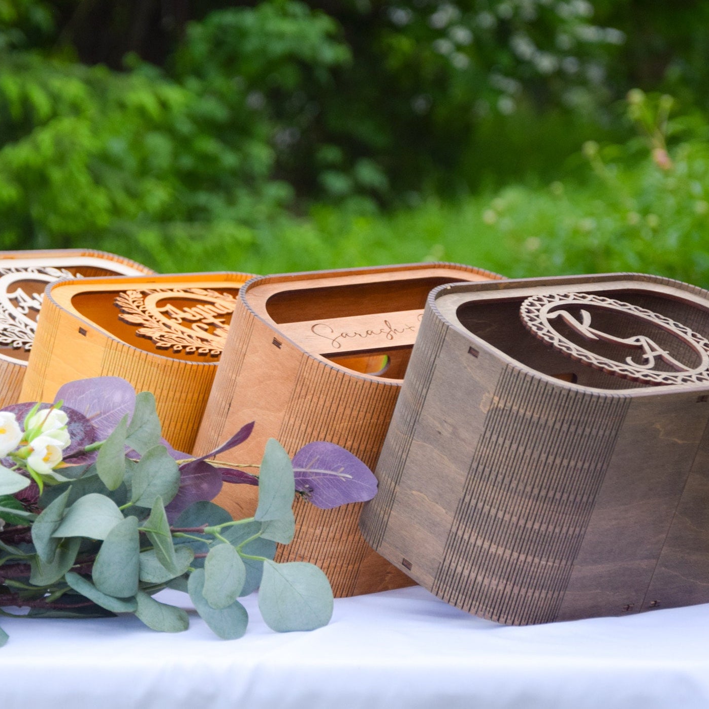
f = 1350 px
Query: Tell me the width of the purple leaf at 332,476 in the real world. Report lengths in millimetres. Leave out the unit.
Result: 47
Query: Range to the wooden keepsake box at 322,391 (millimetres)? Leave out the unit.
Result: 1037
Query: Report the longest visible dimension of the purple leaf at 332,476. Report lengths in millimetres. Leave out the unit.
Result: 67
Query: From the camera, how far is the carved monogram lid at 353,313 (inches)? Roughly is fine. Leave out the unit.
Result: 49
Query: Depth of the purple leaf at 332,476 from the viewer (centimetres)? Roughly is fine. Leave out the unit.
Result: 100
